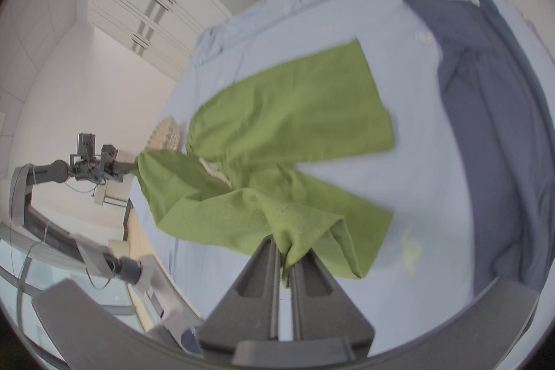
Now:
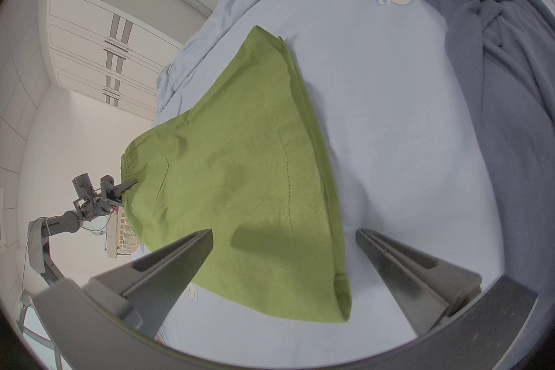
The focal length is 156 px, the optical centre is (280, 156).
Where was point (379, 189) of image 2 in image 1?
[403, 109]
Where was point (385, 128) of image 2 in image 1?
[406, 90]
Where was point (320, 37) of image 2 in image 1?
[380, 47]
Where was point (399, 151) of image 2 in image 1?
[411, 98]
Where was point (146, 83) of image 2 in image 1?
[180, 39]
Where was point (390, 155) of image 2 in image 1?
[407, 99]
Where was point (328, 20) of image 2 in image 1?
[386, 39]
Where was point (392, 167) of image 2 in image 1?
[408, 102]
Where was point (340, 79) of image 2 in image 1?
[389, 69]
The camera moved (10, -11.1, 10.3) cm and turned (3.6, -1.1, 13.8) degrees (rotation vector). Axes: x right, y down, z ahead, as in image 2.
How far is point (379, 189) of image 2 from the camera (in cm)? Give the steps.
In image 1: (403, 109)
Lens distortion: too large to triangulate
Depth by eye ≈ 7.4 cm
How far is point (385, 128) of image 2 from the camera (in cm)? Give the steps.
In image 1: (406, 90)
Lens distortion: too large to triangulate
Depth by eye ≈ 7.9 cm
